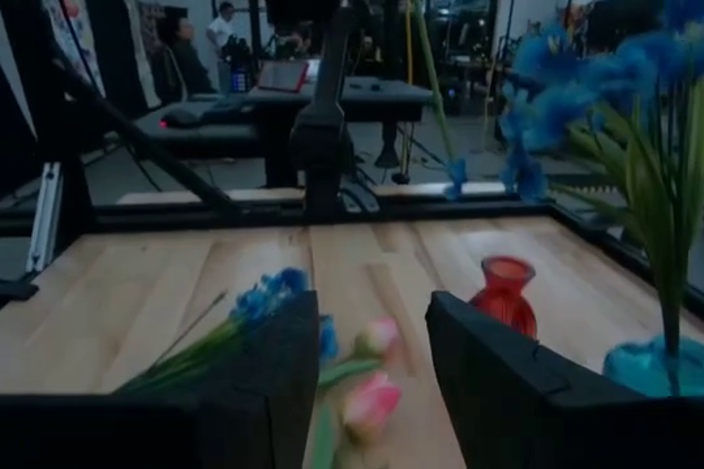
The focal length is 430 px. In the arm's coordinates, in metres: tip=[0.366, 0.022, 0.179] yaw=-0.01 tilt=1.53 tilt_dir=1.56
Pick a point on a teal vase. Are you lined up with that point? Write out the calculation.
Teal vase: pixel (639, 365)
Where the gripper would land, going straight down: below the image
Gap right in the image ≈ 0.165 m
Gap up in the image ≈ 0.105 m
Image right, in the arm's axes = (cos(yaw), sin(yaw)) = (cos(-0.01), sin(-0.01)) = (1.000, -0.010)
Image up, in the arm's axes = (-sin(yaw), cos(yaw)) = (0.010, 1.000)
Move = gap right * image right + gap up * image up = 0.165 * (1.000, -0.010) + 0.105 * (0.010, 1.000) = (0.166, 0.103) m
New position = tip + move = (0.366, 0.022) + (0.166, 0.103) = (0.532, 0.125) m
Length of the move = sqrt(0.166^2 + 0.103^2) = 0.195 m
Lined up (within 0.02 m)? 0.195 >= 0.02, so no
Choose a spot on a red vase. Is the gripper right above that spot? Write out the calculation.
Red vase: pixel (499, 301)
Where the gripper would land, going straight down: below the image
Gap right in the image ≈ 0.104 m
Gap up in the image ≈ 0.169 m
Image right, in the arm's axes = (cos(yaw), sin(yaw)) = (cos(-0.01), sin(-0.01)) = (1.000, -0.010)
Image up, in the arm's axes = (-sin(yaw), cos(yaw)) = (0.010, 1.000)
Move = gap right * image right + gap up * image up = 0.104 * (1.000, -0.010) + 0.169 * (0.010, 1.000) = (0.106, 0.168) m
New position = tip + move = (0.366, 0.022) + (0.106, 0.168) = (0.472, 0.190) m
Length of the move = sqrt(0.106^2 + 0.168^2) = 0.199 m
Lined up (within 0.02 m)? 0.199 >= 0.02, so no
